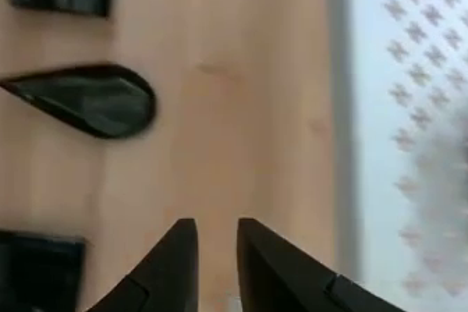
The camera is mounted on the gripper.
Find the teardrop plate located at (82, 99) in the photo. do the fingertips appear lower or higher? Lower
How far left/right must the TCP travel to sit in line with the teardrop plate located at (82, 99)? Left 7.2 cm
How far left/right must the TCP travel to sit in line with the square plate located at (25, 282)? Left 9.9 cm
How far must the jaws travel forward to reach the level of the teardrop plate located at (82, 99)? 17.5 cm
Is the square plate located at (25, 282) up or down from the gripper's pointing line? Down
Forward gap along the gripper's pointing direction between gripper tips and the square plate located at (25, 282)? 11.6 cm
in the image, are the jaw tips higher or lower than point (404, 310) Higher
